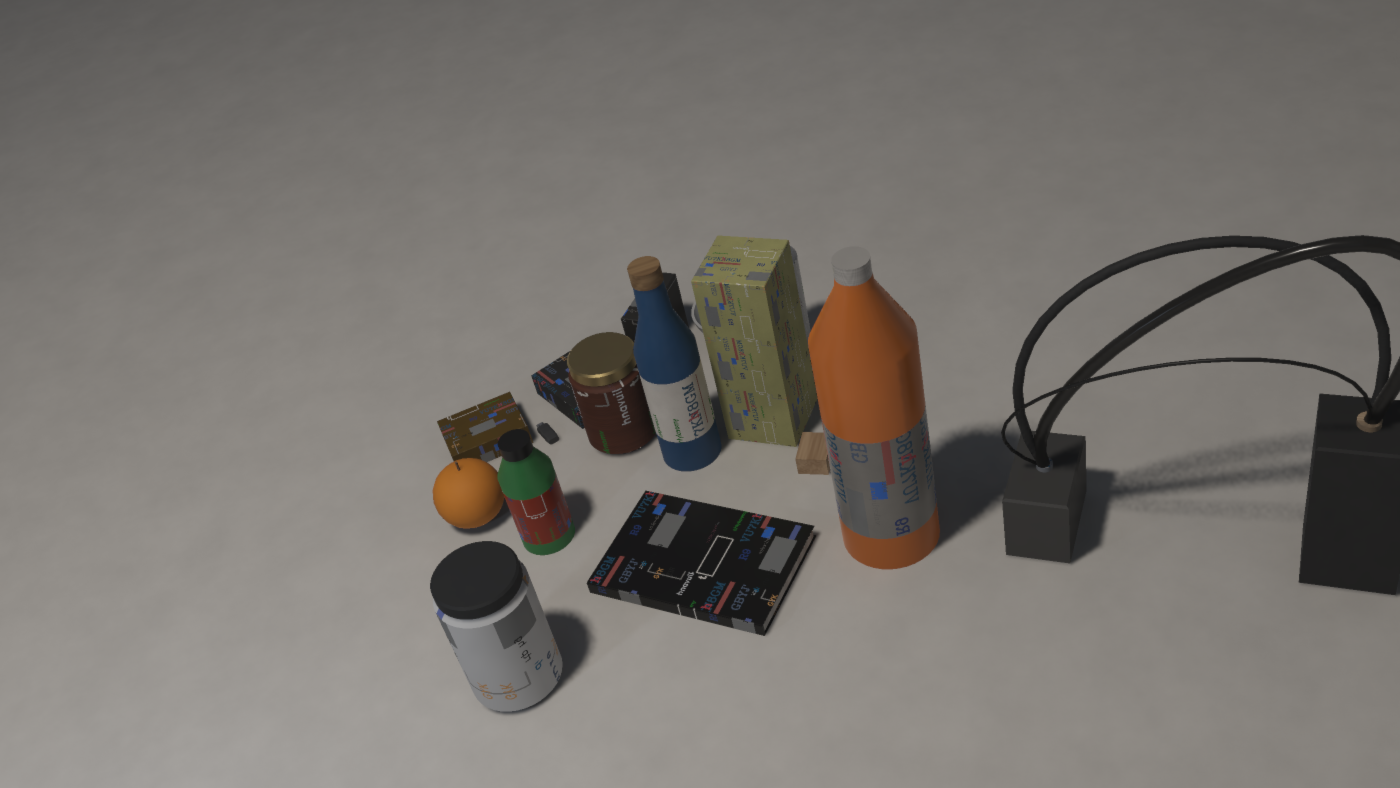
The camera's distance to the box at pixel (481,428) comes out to 4.9 ft.
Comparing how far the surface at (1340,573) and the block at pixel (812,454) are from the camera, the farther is the block at pixel (812,454).
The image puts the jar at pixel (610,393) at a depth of 4.6 ft.
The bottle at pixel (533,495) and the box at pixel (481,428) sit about 0.6 ft from each other.
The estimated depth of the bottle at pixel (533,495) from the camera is 4.3 ft.
